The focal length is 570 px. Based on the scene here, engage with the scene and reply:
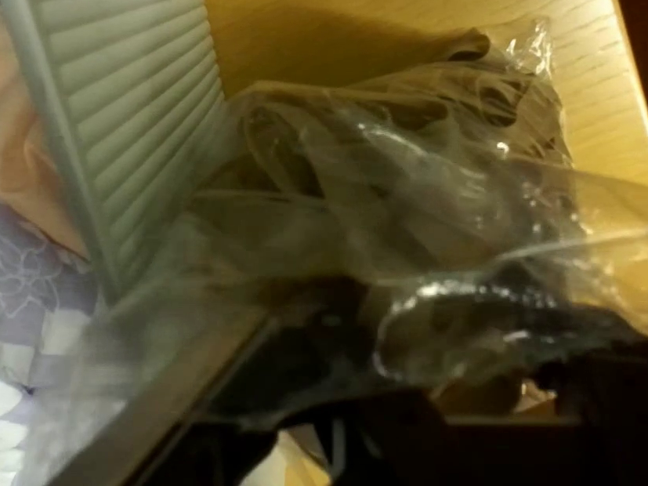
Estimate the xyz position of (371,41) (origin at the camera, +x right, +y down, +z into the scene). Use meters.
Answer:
(0.022, -0.092, 0.259)

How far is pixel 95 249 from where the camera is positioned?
0.13 metres

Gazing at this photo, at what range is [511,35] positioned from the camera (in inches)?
9.85

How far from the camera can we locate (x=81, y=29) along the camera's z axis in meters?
0.13

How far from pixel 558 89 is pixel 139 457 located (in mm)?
245

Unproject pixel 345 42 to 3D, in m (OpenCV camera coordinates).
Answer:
(0.010, -0.091, 0.260)

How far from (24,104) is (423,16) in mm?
165

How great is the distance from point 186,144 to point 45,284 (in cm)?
6.6

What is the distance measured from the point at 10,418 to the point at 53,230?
8.3cm

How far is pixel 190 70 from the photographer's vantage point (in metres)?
0.22

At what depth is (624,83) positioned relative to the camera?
257mm

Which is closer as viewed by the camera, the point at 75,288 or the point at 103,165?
the point at 103,165

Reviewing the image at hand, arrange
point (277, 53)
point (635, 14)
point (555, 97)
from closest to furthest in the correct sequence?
1. point (555, 97)
2. point (277, 53)
3. point (635, 14)

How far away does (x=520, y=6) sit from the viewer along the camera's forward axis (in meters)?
0.25

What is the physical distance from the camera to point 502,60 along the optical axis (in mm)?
242

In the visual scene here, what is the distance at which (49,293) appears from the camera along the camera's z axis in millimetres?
176

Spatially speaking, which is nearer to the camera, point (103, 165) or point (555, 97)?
point (103, 165)

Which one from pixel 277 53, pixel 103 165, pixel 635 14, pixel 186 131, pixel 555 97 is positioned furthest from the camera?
pixel 635 14

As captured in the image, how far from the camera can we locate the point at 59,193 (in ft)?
0.59

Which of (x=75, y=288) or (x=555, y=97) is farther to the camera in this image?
(x=555, y=97)

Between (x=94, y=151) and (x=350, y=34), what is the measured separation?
15.9cm

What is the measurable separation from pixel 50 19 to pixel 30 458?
178mm

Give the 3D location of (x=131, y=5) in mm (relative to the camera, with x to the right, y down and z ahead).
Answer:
(-56, -69, 166)
